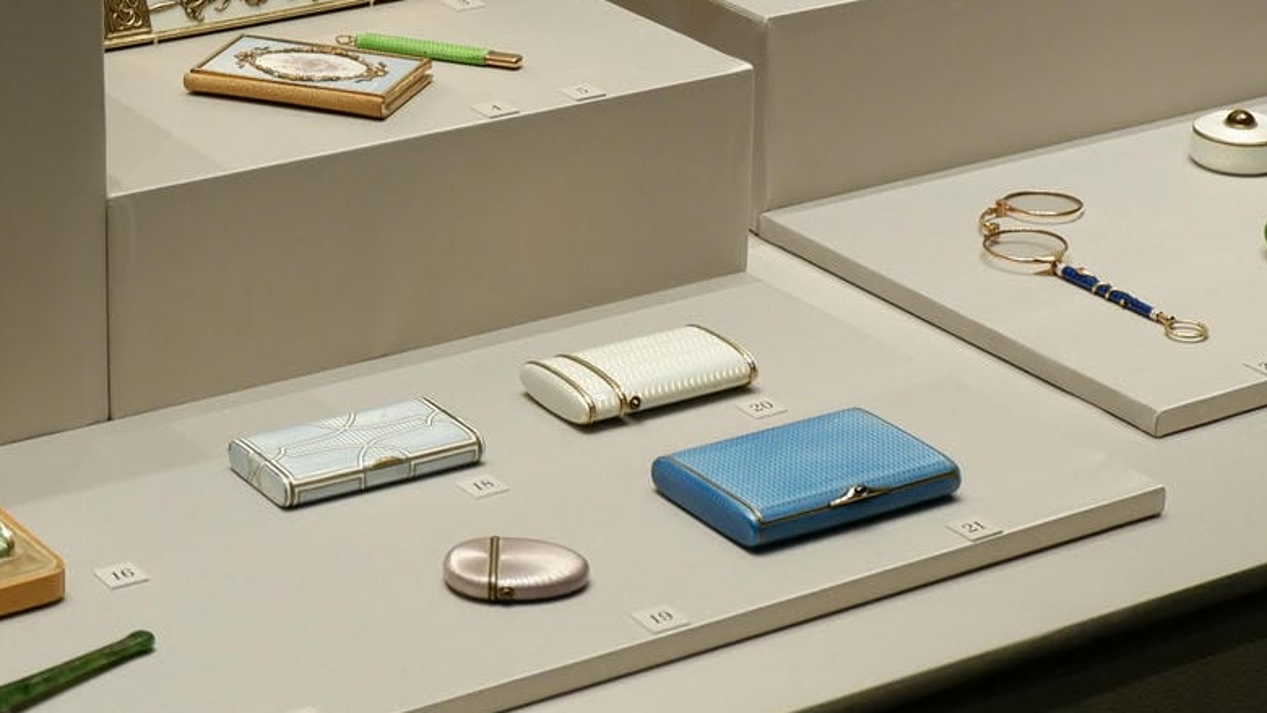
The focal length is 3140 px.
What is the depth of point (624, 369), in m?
1.214
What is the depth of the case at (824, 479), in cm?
111.6
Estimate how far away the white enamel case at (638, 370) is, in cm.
122.2
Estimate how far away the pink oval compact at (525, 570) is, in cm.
105.6
